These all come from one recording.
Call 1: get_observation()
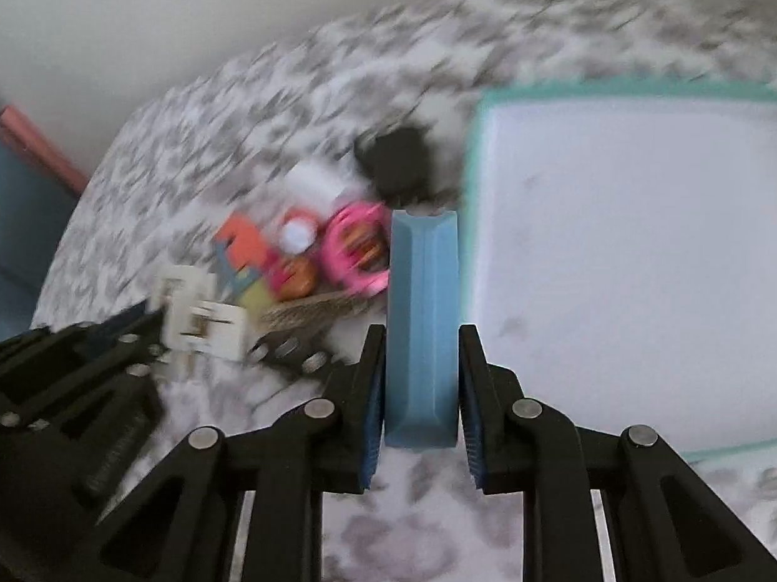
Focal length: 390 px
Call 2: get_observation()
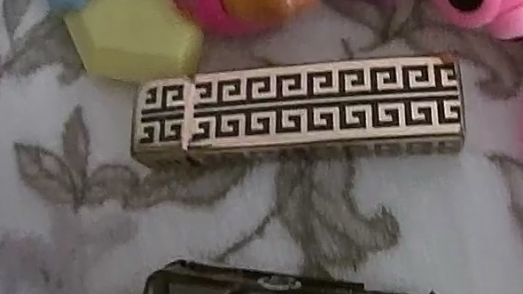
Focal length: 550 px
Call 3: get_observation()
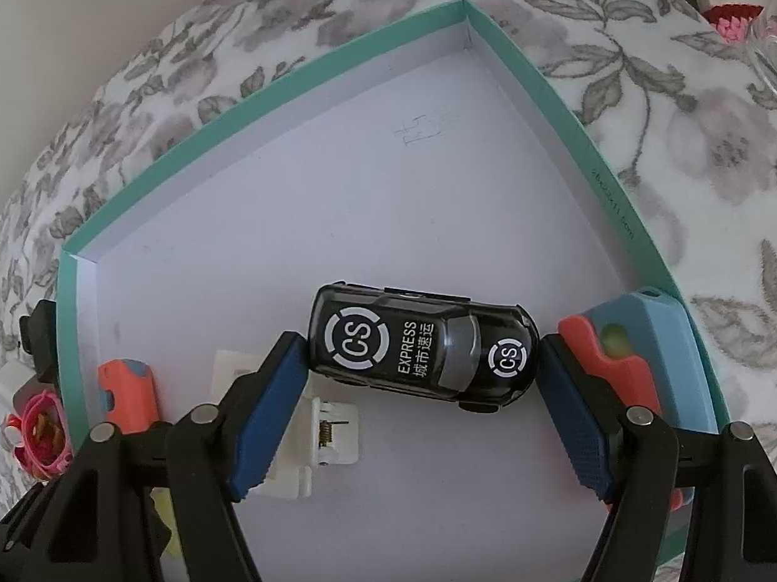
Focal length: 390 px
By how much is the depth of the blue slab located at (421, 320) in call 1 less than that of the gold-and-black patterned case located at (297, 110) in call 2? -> 30 millimeters
